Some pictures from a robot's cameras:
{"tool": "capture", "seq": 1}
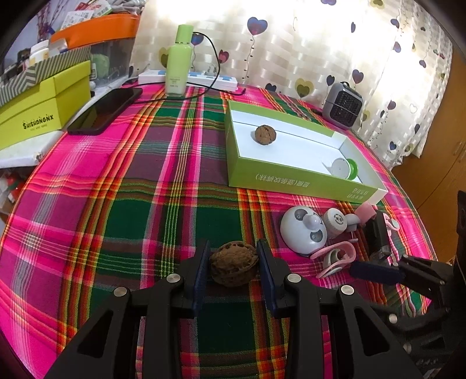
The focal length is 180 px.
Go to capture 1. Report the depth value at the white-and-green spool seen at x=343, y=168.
20.8 cm.

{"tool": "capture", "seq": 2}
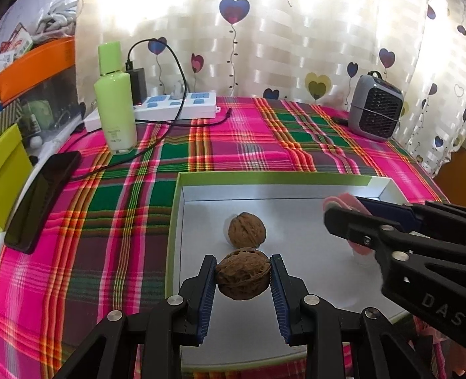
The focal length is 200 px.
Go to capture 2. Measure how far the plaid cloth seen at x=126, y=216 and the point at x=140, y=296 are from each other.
8.2 cm.

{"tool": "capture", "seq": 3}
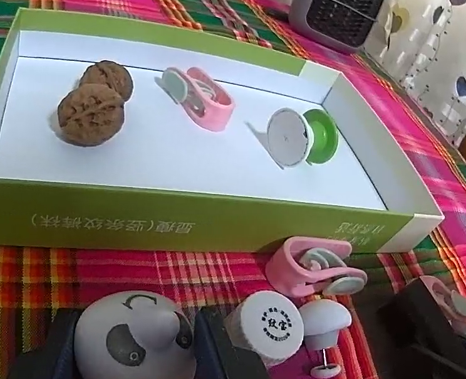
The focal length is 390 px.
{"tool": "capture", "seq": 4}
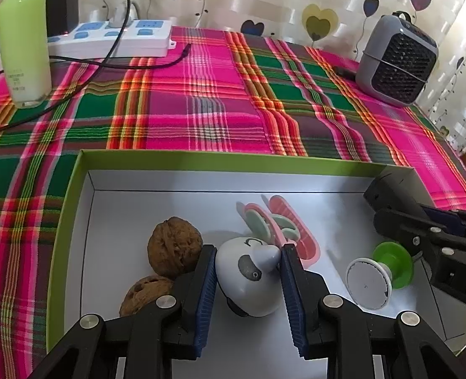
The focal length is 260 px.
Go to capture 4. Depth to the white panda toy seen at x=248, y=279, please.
10.7 cm.

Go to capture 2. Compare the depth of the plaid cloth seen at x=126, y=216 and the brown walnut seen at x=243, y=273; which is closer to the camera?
The brown walnut.

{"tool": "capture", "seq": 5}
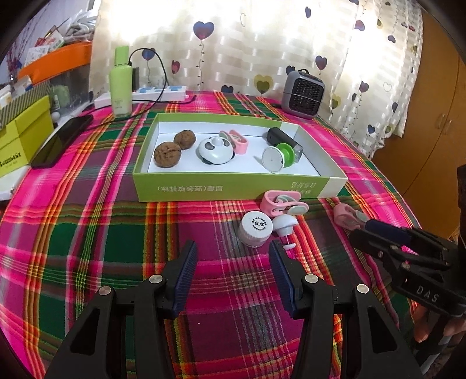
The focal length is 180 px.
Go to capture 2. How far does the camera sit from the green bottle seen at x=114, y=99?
20.1 cm.

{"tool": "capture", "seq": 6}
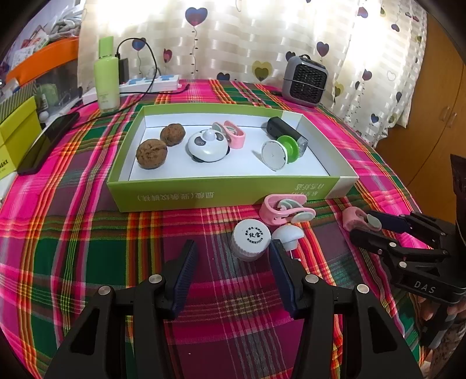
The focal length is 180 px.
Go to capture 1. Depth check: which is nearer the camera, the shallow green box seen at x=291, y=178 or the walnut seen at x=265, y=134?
The shallow green box.

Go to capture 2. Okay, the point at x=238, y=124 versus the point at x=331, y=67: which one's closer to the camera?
The point at x=238, y=124.

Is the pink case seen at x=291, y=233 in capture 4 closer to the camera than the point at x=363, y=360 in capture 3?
Yes.

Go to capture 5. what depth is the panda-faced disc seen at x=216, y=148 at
21.0 cm.

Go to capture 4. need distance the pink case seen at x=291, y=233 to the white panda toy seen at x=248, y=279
4.2 cm.

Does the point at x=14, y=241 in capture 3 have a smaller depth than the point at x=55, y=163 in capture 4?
Yes.

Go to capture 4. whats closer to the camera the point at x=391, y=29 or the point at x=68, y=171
The point at x=68, y=171.

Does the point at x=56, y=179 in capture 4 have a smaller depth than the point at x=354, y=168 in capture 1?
Yes.

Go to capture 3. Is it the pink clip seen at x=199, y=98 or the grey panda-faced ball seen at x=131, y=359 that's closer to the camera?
The grey panda-faced ball.

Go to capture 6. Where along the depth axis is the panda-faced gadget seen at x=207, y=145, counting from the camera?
17.9 cm.

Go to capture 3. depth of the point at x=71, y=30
20.5 cm.

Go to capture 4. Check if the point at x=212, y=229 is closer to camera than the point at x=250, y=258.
No.

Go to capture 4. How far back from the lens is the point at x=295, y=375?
10.5 cm.

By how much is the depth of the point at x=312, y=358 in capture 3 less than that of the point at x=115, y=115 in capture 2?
6.7 cm.

